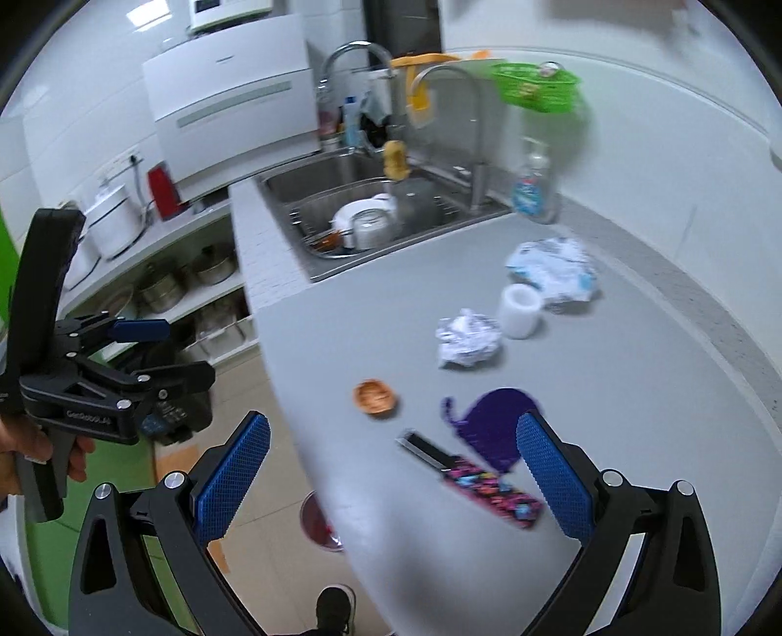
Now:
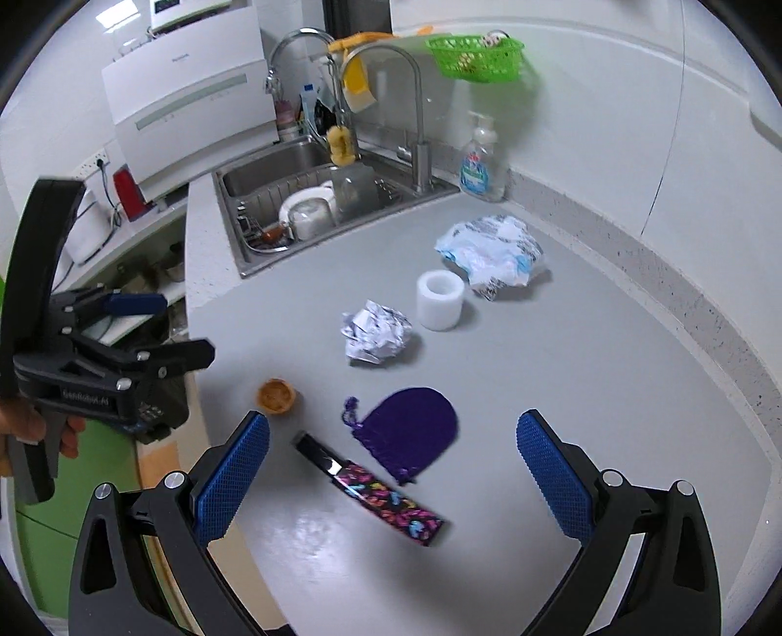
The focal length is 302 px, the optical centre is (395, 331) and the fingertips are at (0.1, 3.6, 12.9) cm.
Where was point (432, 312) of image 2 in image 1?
[514, 321]
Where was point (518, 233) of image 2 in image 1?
[578, 254]
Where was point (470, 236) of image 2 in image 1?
[538, 255]
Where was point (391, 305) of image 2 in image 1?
[483, 313]
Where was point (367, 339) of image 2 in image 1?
[466, 343]
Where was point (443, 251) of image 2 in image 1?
[514, 267]
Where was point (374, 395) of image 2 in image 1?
[469, 395]
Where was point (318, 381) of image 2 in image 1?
[413, 383]
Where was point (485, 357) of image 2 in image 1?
[557, 363]
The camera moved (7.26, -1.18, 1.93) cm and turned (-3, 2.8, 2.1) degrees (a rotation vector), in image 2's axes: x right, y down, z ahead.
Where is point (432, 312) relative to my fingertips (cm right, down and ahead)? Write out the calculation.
In image 1: (514, 321)
Lens distortion: too large to triangulate
Depth by eye: about 26.7 cm
Right of the camera = (x - centre x) * depth / focal length = (432 - 395) * 26.7 / 302 = 3.3 cm
Down from the camera = (y - centre y) * depth / focal length = (312 - 331) * 26.7 / 302 = -1.7 cm
Offset = (right, down, depth) - fingertips = (3.3, -1.7, 26.7) - (0.1, 3.6, 12.9) = (3.2, -5.3, 13.8) cm
Between the fingers? no
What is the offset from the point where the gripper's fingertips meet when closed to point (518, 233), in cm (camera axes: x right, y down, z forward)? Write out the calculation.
In image 1: (578, 254)
Lens distortion: too large to triangulate
Depth by eye: about 30.3 cm
Right of the camera: about 13.7 cm
Down from the camera: about -10.9 cm
Offset = (right, down, depth) - fingertips = (13.7, -10.9, 30.3) - (0.1, 3.6, 12.9) = (13.6, -14.5, 17.4) cm
Between the fingers? no
